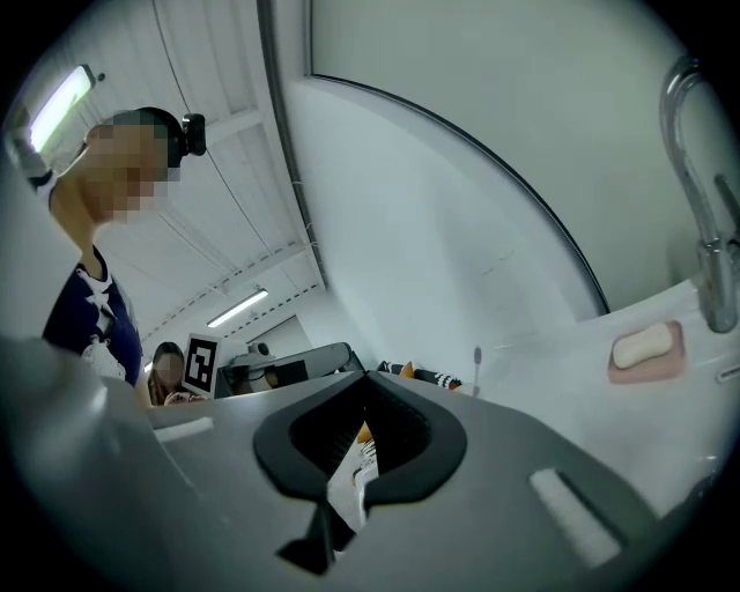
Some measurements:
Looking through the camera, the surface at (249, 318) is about 3.7 m away.
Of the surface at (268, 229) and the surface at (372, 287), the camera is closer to the surface at (372, 287).
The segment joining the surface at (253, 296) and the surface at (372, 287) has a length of 2.2 m.
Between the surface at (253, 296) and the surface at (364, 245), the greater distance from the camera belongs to the surface at (253, 296).
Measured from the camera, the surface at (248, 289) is 2.8 m away.
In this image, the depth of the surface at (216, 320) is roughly 2.3 m.
